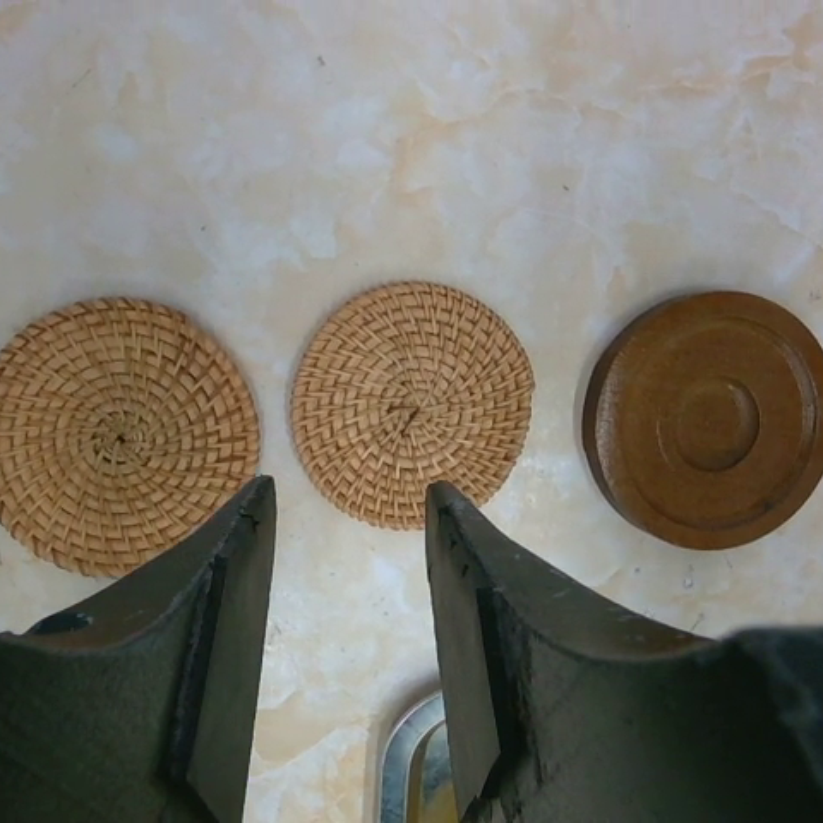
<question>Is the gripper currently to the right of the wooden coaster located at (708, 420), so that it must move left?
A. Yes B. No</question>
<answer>B</answer>
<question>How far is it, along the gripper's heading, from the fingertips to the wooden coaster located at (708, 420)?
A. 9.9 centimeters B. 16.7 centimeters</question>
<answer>A</answer>
